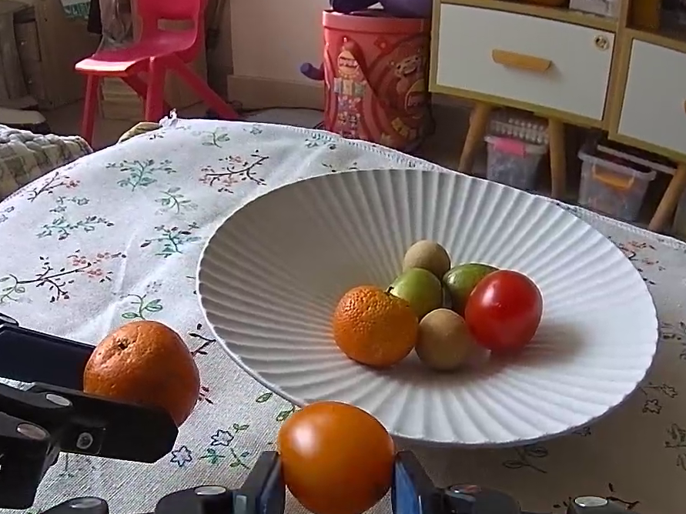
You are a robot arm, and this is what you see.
(1) Scanning the photo from top to bottom, which of the red tomato located at (505, 303) or the orange tomato located at (334, 448) would you reach last?
Solution: the orange tomato
(2) Suppose the orange tomato located at (334, 448) and the red tomato located at (505, 303) trade spots. Would the orange tomato located at (334, 448) then be the one farther left in the image?
Solution: no
(3) If you edit the photo so the orange tomato located at (334, 448) and the red tomato located at (505, 303) trade places, would the orange tomato located at (334, 448) then be on the right or left of the red tomato located at (505, 303)?
Solution: right
